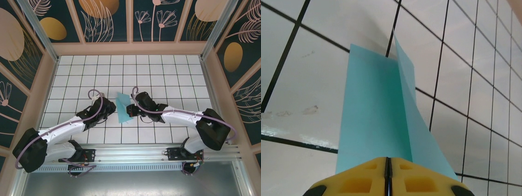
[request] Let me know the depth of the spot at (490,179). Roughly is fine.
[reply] 37 cm
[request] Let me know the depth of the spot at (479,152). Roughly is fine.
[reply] 35 cm
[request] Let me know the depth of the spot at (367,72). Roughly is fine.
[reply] 20 cm
